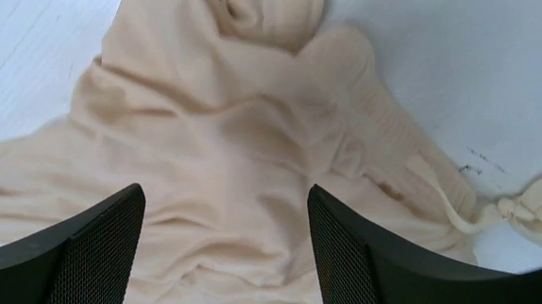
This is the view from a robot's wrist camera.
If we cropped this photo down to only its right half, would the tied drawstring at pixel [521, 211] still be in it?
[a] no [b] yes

b

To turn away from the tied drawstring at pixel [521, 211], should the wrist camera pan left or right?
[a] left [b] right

a

